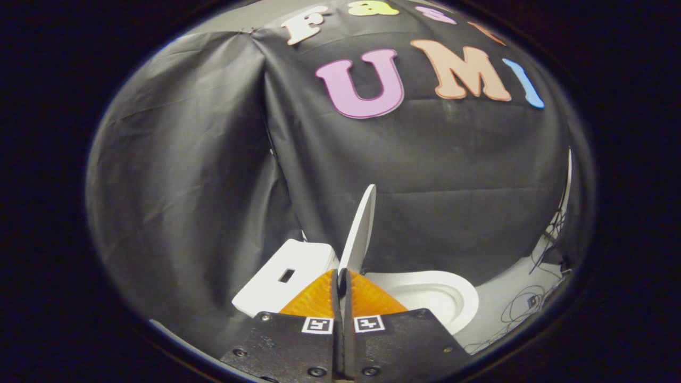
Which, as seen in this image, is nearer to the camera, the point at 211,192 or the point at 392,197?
the point at 211,192

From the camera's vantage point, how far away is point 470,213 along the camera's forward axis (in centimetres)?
49.7

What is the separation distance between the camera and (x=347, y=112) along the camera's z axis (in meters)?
0.497

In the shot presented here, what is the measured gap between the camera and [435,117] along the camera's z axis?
0.420 m

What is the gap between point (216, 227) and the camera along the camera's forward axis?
0.381 m

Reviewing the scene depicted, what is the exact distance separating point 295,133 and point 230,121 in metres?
0.248

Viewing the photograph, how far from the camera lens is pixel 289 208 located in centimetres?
62.8

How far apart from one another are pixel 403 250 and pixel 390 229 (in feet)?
0.415

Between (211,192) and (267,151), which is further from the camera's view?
(267,151)

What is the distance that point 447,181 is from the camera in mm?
491

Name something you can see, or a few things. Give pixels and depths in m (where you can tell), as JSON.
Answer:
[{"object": "cistern", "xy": [282, 276], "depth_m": 0.400}, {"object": "toilet lid", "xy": [359, 229]}, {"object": "bowl", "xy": [447, 300]}, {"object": "floor", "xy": [505, 290]}]

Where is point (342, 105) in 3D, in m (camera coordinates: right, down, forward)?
(-0.008, -0.338, 0.490)

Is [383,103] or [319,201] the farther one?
[319,201]

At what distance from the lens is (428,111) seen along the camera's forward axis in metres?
0.419

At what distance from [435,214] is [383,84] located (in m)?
0.528

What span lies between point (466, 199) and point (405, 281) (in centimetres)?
38.7

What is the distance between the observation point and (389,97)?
0.434 m

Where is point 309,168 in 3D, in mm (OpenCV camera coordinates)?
(-128, -112, 604)
